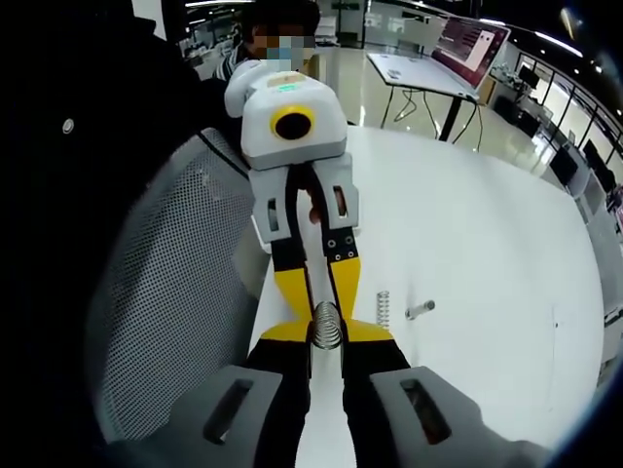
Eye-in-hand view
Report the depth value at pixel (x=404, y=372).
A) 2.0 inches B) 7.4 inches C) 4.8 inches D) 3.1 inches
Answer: A
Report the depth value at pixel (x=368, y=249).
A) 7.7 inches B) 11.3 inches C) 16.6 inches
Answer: B
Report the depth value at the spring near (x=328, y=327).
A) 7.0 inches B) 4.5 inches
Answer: B
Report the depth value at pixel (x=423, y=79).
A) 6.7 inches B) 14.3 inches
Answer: B
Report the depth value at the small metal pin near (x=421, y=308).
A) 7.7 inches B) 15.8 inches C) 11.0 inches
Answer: A
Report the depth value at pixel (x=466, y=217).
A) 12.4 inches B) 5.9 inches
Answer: A
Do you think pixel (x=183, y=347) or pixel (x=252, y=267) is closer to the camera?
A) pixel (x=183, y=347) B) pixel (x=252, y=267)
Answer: A
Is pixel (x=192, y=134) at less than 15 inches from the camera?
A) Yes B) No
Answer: A
